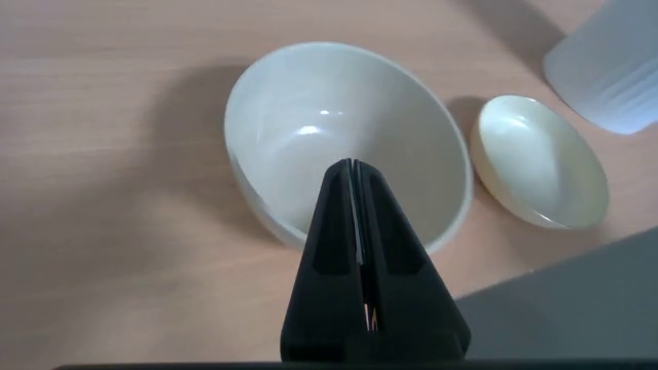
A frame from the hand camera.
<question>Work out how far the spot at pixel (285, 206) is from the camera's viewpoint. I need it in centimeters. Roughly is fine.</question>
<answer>About 23 centimeters</answer>
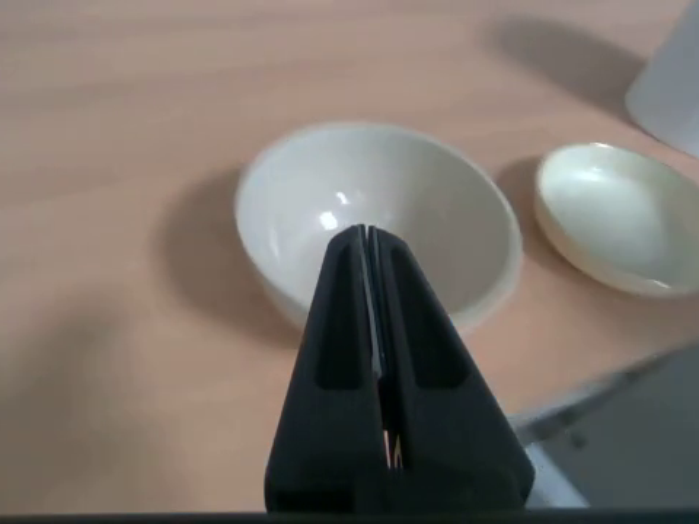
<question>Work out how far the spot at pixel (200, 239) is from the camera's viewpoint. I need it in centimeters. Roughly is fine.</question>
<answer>About 30 centimeters</answer>
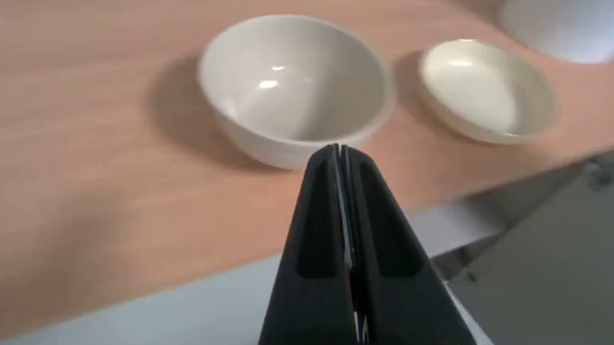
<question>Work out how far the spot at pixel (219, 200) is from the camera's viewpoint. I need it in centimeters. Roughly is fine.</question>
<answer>About 30 centimeters</answer>
